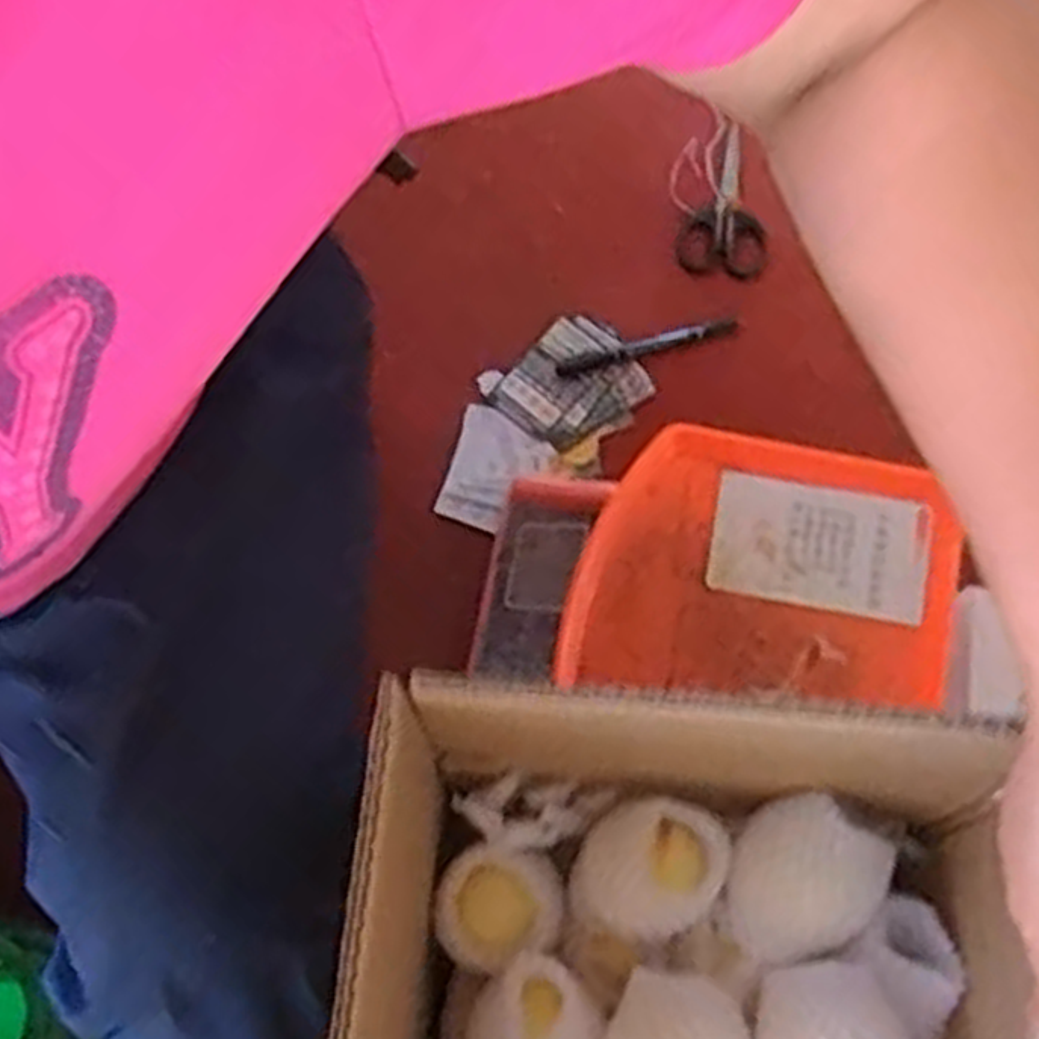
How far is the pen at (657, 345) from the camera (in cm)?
85.3
